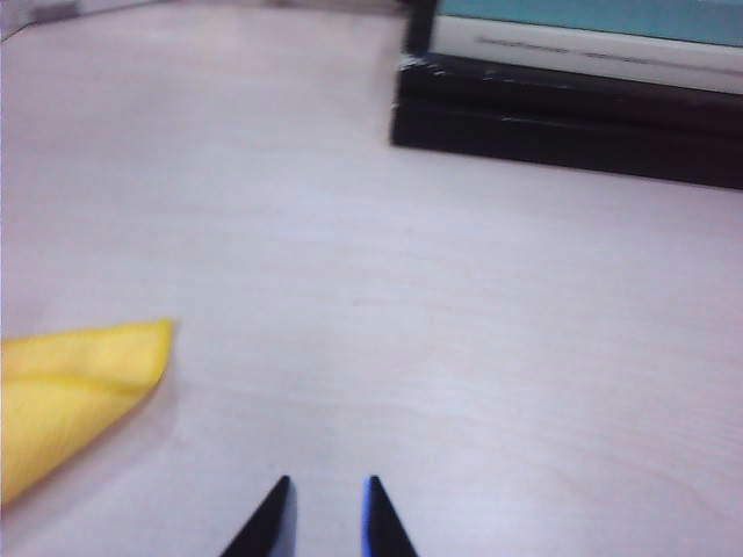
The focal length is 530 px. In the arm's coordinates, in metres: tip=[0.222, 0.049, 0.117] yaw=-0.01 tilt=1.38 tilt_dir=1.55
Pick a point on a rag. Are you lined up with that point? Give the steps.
Rag: pixel (70, 384)
Spot straight below the gripper: below the picture
Error right in the picture ≈ -0.099 m
Error up in the picture ≈ 0.066 m
Picture right, in the arm's axes = (cos(yaw), sin(yaw)) = (cos(-0.01), sin(-0.01)) = (1.000, -0.010)
Picture up, in the arm's axes = (-sin(yaw), cos(yaw)) = (0.010, 1.000)
Move = error right · picture right + error up · picture up = -0.099 · (1.000, -0.010) + 0.066 · (0.010, 1.000) = (-0.098, 0.067) m
Goal = tip + move = (0.222, 0.049) + (-0.098, 0.067) = (0.124, 0.116) m
Distance to move = √((-0.098)² + 0.067²) = 0.119 m
Lined up (within 0.02 m)? 0.119 ≥ 0.02, so no
